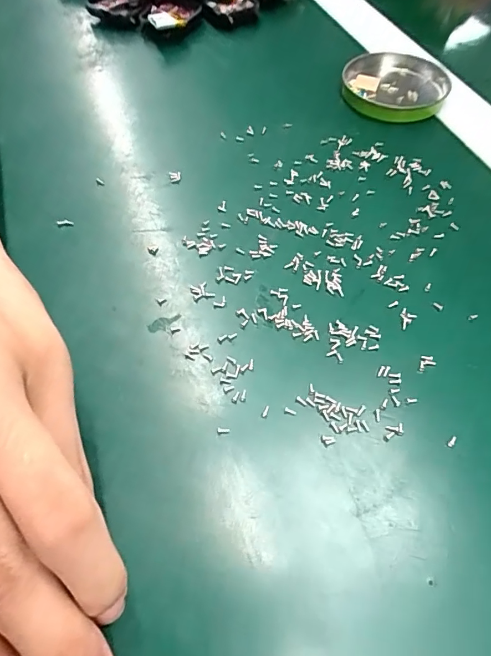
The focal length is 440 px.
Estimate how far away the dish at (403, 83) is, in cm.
27.8
